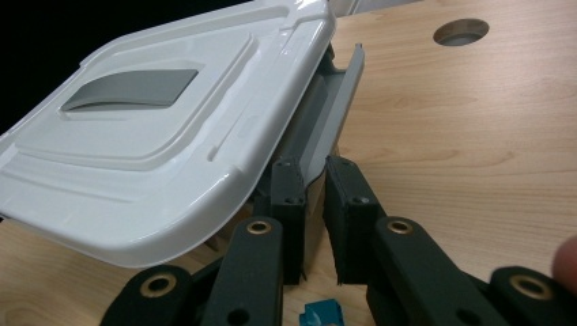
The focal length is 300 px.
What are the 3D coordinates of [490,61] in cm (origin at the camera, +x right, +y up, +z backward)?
(18.1, 9.0, -26.2)

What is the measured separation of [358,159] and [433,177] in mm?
59

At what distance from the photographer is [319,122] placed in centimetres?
13.6

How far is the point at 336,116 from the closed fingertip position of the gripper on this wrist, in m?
0.036

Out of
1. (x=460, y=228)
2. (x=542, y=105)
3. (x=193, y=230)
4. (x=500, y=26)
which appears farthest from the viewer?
(x=500, y=26)

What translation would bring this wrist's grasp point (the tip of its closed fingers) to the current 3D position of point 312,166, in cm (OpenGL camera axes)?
(0.0, 0.5, 0.0)

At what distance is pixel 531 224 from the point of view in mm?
170

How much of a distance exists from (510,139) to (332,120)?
157 millimetres

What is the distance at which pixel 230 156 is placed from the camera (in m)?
0.093

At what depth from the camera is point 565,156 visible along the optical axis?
0.608ft

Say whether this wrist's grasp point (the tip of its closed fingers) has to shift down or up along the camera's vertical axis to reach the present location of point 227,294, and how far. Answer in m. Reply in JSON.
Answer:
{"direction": "down", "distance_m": 0.016}

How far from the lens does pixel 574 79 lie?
0.722 feet

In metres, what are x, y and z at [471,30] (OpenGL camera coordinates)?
(0.198, 0.143, -0.316)

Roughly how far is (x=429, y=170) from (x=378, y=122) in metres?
0.067

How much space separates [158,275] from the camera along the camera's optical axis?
0.190 ft

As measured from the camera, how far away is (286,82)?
0.113 metres

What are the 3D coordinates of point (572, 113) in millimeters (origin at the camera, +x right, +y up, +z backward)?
(195, 34, -202)

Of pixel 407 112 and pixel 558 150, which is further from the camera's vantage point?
pixel 407 112

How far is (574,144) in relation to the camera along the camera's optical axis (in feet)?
0.617

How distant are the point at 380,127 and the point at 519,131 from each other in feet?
0.324

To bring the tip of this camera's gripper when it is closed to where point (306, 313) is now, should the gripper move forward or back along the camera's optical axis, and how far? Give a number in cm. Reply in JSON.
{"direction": "forward", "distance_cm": 5.9}

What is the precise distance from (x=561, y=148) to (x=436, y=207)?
0.086m

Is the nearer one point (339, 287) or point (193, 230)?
point (193, 230)

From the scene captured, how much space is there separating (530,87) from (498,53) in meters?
0.053

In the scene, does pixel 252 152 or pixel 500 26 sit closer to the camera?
pixel 252 152

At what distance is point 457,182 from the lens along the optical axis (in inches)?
8.01

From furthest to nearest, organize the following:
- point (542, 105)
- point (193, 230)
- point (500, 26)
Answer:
point (500, 26) > point (542, 105) > point (193, 230)
